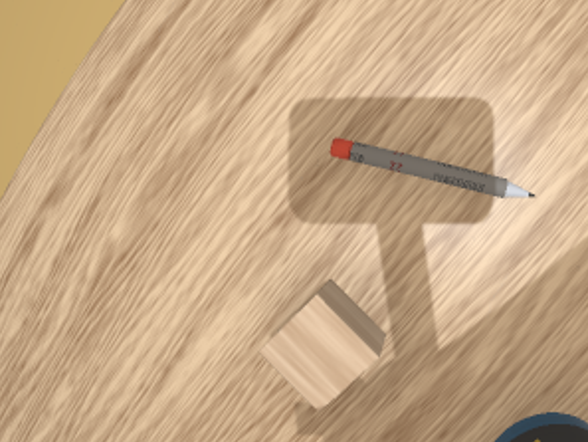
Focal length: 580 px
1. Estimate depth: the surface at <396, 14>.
Approximately 27.3 centimetres.
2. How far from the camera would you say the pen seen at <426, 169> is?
26.6 centimetres, roughly.
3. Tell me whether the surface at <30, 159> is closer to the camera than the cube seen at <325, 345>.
no
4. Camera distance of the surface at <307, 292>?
29.3 centimetres from the camera.
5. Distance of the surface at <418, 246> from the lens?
Somewhere near 27.9 centimetres.
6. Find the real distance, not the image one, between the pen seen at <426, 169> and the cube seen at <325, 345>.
9.4 centimetres or so.
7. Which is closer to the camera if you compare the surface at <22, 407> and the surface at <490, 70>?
The surface at <490, 70>, it seems.
